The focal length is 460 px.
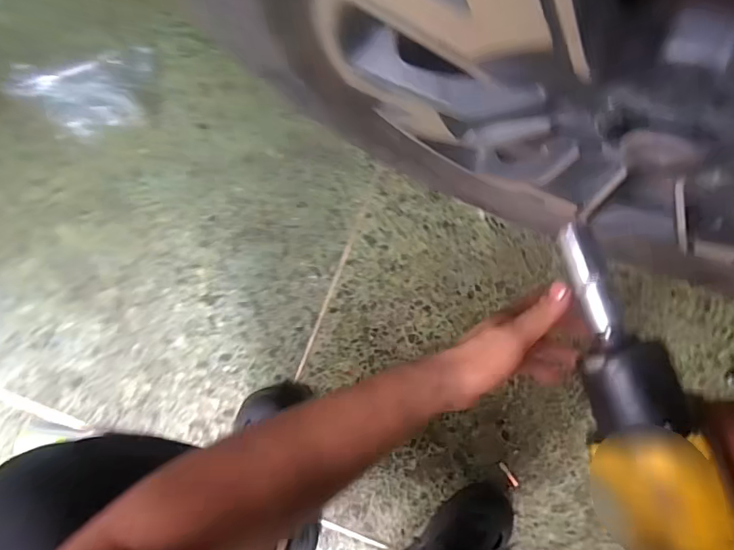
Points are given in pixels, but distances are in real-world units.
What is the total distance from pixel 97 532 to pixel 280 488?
102 millimetres

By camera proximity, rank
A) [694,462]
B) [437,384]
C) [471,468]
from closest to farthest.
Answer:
[694,462] < [437,384] < [471,468]

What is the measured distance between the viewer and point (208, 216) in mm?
810

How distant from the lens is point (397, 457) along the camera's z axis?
2.624 ft

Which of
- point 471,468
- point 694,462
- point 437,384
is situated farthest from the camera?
point 471,468

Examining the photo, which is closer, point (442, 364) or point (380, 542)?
point (442, 364)

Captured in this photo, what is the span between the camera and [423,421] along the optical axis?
37.2 cm

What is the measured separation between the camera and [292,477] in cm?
30.7

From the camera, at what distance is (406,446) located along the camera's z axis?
80.4cm

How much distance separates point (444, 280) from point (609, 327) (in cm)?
46.6

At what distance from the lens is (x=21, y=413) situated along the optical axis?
0.812 m

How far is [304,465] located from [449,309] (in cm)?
51.1

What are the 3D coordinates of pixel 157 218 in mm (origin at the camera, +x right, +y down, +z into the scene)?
(-369, -100, 829)

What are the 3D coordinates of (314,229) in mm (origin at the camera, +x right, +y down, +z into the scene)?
(-89, -78, 793)

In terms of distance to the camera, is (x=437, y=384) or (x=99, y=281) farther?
(x=99, y=281)

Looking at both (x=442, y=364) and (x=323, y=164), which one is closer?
(x=442, y=364)

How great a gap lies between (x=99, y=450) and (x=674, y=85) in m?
0.536

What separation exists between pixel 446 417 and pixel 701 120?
0.632 metres

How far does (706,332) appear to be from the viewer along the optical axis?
771mm

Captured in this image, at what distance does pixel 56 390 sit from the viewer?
0.808m

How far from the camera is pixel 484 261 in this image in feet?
2.571

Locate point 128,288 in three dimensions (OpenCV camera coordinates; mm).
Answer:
(-406, 23, 804)

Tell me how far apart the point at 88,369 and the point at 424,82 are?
749 millimetres
